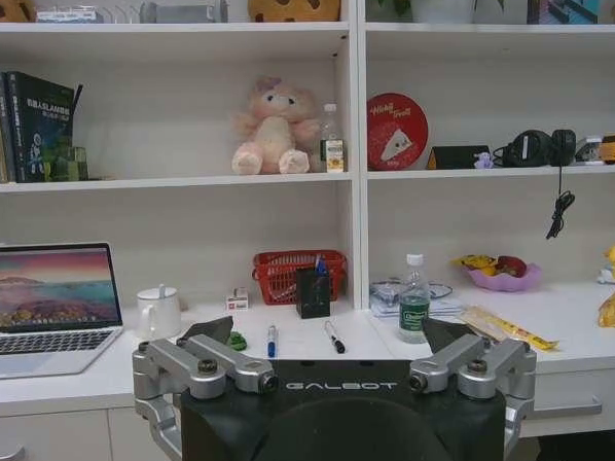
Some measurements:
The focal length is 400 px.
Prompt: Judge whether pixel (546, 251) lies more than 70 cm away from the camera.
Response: yep

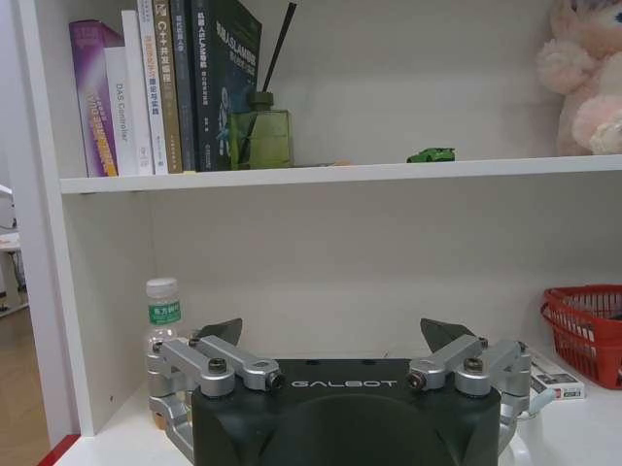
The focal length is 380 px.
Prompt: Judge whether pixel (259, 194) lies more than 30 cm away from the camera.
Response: yep

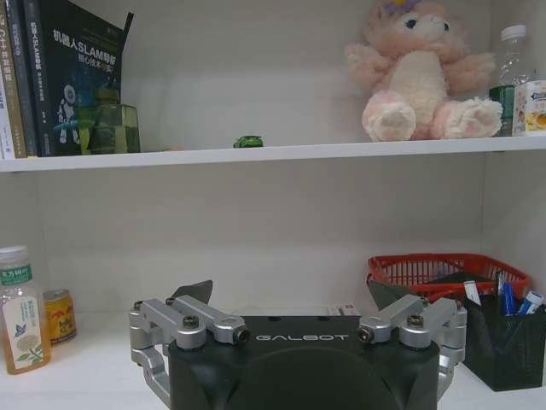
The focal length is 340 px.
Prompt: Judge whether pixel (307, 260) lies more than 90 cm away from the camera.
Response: nope

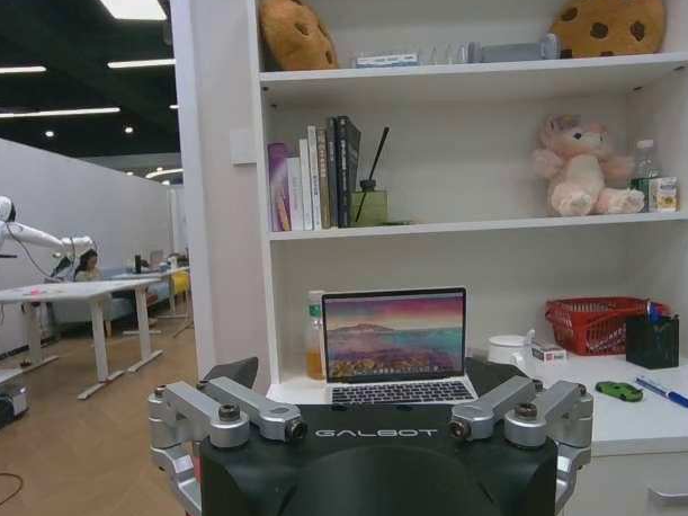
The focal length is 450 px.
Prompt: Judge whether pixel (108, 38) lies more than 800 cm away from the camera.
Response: nope

